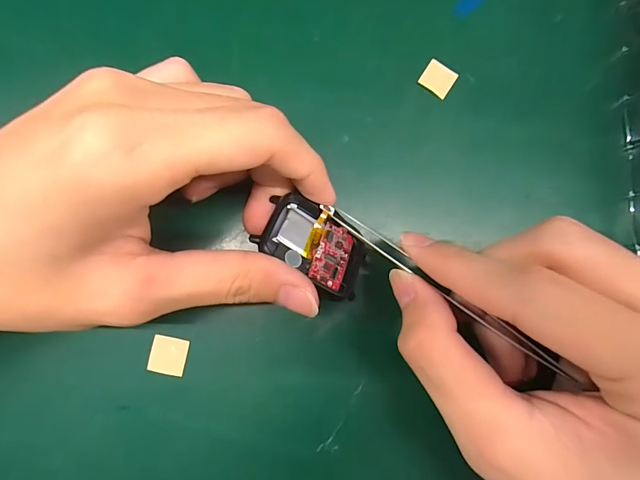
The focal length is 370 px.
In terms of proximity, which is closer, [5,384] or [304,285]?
[304,285]

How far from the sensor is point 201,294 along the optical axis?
12.8 centimetres

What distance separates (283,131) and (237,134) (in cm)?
1.7

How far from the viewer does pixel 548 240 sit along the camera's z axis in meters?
0.121

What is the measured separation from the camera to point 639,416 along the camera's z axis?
0.098 meters

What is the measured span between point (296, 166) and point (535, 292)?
0.087 metres

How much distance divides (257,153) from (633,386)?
125 mm

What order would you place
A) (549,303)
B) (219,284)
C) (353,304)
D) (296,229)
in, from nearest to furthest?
(549,303) < (219,284) < (296,229) < (353,304)

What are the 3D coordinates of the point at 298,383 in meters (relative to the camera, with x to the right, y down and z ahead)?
(-0.010, 0.066, 0.173)

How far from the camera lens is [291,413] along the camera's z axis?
17.0 centimetres

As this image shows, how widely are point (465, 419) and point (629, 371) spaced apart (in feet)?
0.152

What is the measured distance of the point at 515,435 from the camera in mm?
112

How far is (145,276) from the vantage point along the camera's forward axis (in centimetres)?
12.2

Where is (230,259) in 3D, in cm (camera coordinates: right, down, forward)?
(-3.2, 0.7, 13.2)

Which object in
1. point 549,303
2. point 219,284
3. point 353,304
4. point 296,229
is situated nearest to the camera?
point 549,303

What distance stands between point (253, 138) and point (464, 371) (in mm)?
102

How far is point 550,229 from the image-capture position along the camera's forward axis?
0.398ft

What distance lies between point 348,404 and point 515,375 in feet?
0.232

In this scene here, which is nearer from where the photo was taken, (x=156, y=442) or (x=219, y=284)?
(x=219, y=284)

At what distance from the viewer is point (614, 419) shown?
0.339ft

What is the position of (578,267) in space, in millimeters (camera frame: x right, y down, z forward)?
(79, 8, 114)

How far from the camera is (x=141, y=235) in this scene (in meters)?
0.125

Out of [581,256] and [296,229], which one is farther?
[296,229]
